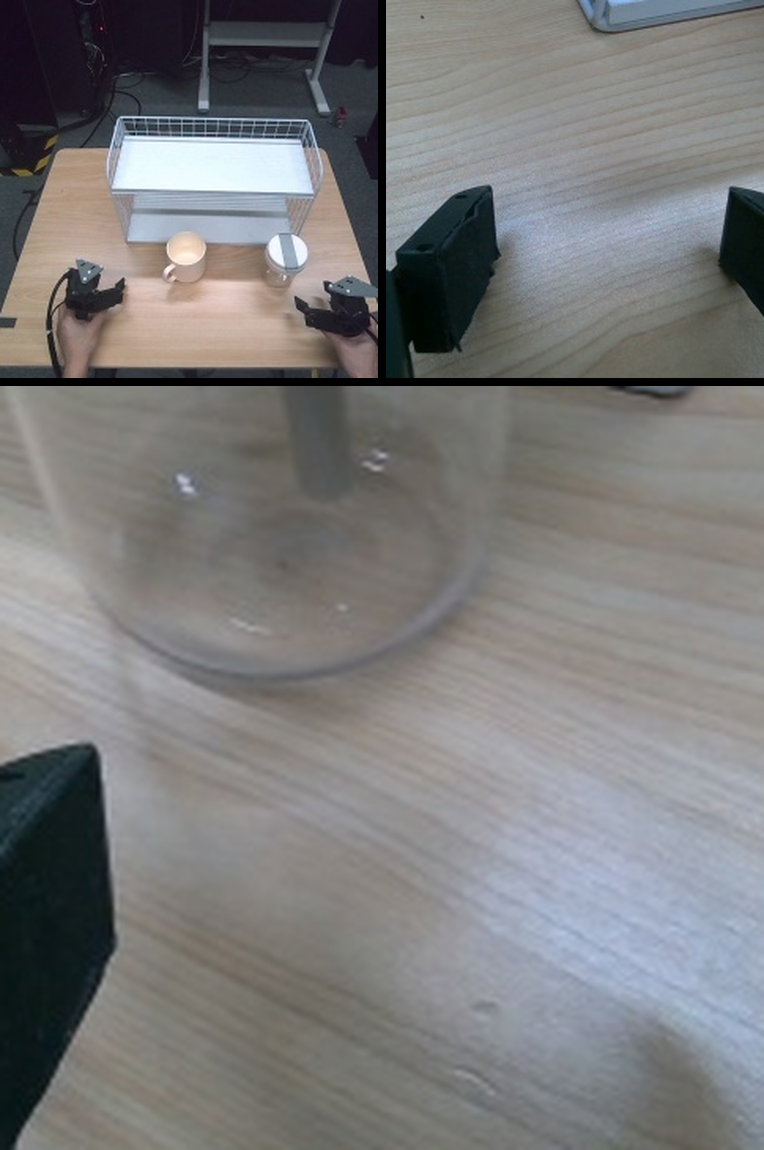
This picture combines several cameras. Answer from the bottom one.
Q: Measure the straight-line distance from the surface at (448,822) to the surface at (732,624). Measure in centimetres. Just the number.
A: 6.1
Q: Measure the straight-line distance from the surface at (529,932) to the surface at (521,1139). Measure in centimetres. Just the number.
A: 2.7
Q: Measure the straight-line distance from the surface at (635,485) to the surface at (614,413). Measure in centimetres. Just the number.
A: 2.1
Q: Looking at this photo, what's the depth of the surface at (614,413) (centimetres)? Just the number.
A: 18.5
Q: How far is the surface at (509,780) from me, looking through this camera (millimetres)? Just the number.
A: 140
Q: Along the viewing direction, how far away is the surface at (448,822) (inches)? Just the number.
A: 5.4
